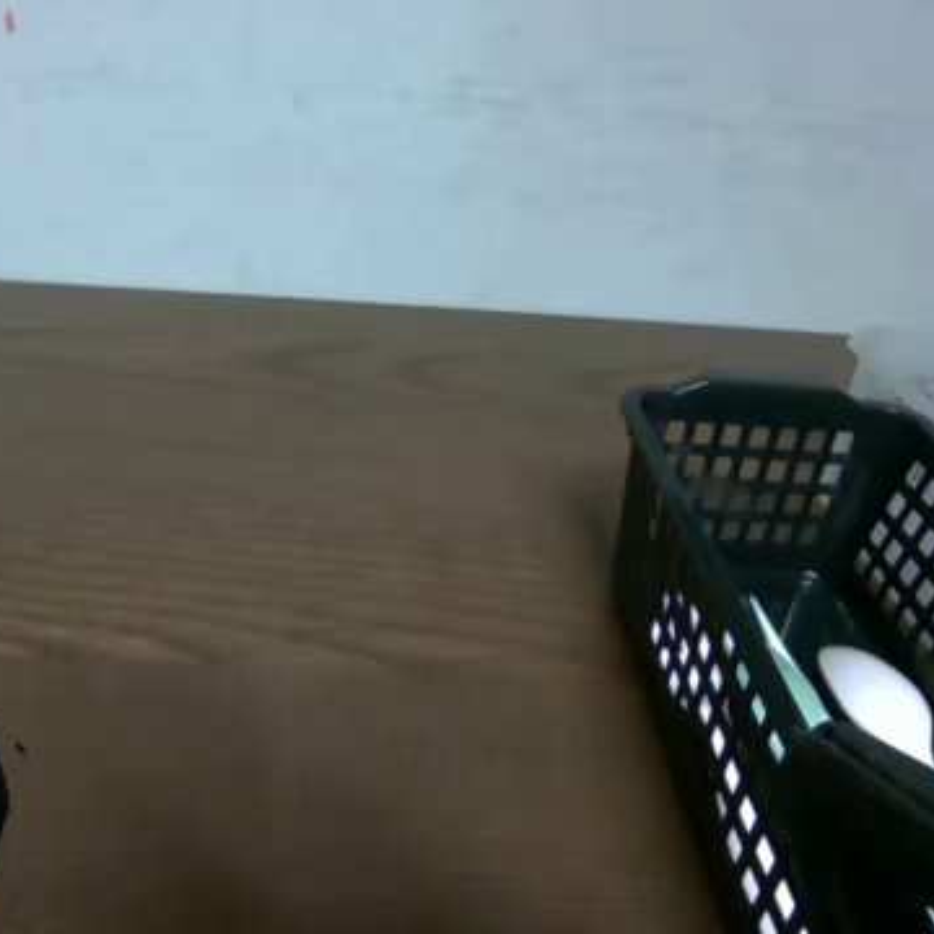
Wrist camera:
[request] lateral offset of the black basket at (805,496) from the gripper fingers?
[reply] Right by 18.3 cm.
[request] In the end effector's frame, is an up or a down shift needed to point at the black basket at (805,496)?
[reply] Down.
